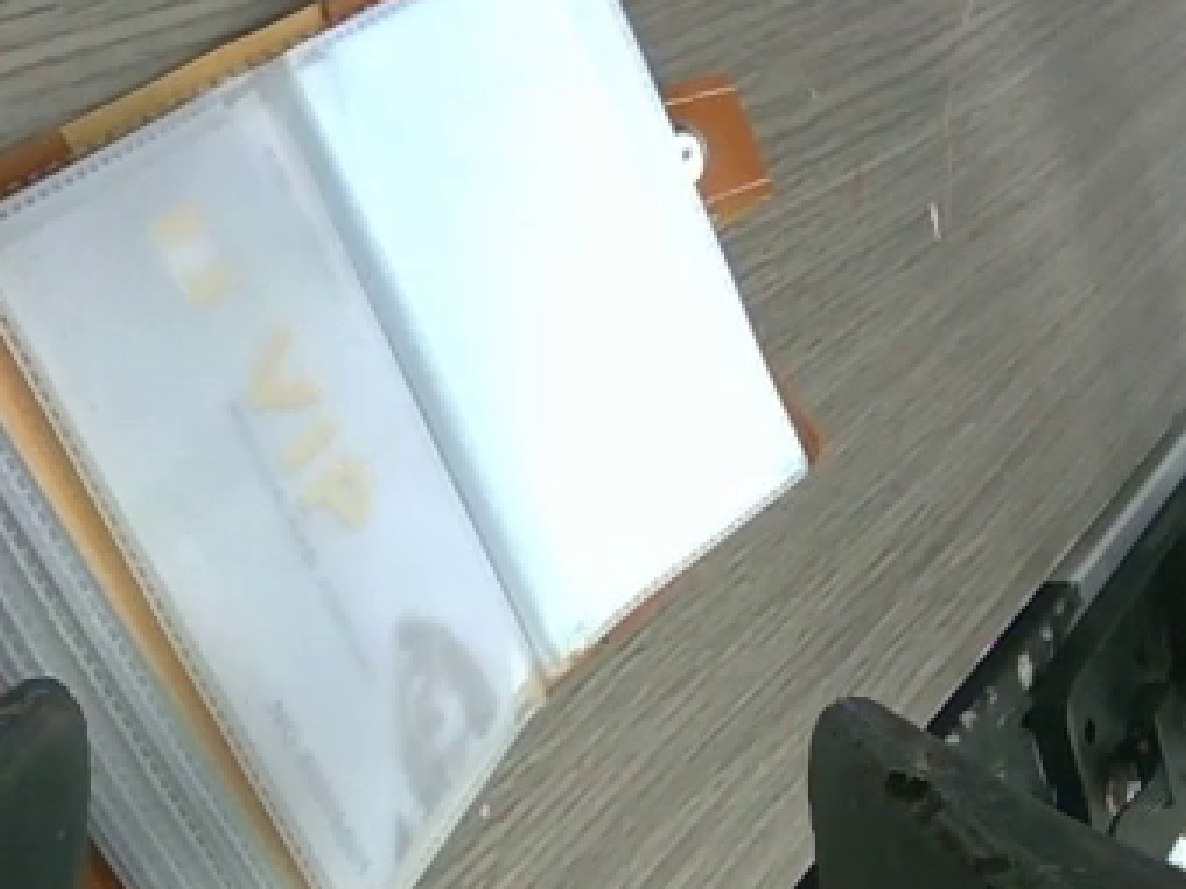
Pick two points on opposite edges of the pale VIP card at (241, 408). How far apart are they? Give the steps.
Physical size ≈ 8.9 cm
Opposite edges: (106, 156), (454, 803)
Apparent size = sqrt((454 - 106)^2 + (803 - 156)^2) = 735 px
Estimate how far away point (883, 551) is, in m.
0.316
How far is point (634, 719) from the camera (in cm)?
25.3
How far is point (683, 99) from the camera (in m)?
0.237
